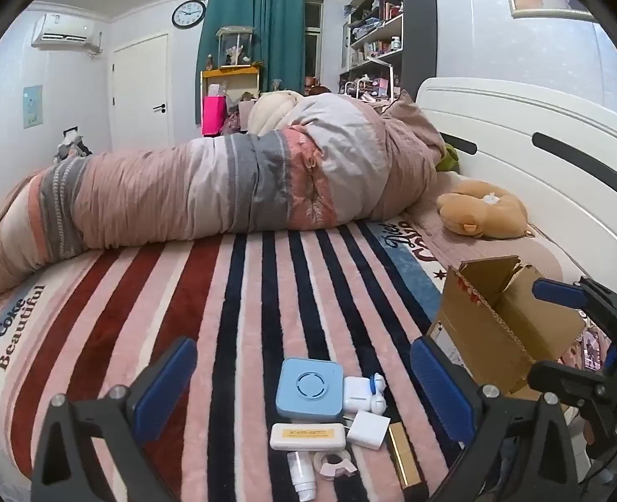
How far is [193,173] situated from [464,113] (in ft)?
3.795

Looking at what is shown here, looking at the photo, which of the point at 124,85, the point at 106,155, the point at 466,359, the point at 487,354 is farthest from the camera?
the point at 124,85

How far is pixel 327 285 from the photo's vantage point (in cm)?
49.7

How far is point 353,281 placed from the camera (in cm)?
51.2

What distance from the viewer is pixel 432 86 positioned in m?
1.092

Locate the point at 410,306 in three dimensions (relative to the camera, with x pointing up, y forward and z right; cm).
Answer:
(-10.5, 45.0, 19.7)

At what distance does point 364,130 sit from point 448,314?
470 mm

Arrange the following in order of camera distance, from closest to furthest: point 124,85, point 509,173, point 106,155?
1. point 106,155
2. point 509,173
3. point 124,85

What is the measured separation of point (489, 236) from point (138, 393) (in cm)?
70.1

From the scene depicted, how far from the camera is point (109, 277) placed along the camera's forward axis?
0.452 m

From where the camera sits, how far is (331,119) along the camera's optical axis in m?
0.573

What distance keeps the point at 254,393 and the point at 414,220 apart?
66.1cm

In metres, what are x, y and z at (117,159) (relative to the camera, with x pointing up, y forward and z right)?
(0.241, 0.480, -0.486)

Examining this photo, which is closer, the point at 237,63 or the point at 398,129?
the point at 398,129

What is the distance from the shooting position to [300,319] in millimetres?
415

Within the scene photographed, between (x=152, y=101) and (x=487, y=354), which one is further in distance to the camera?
(x=152, y=101)

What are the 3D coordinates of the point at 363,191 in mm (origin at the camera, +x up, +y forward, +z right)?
(152, 618, 139)

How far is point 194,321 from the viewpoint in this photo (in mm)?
388

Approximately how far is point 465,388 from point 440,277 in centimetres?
51.8

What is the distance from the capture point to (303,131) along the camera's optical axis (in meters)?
0.621

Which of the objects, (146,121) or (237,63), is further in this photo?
(146,121)

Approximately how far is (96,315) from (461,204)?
850 mm

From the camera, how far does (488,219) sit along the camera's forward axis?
50.4cm
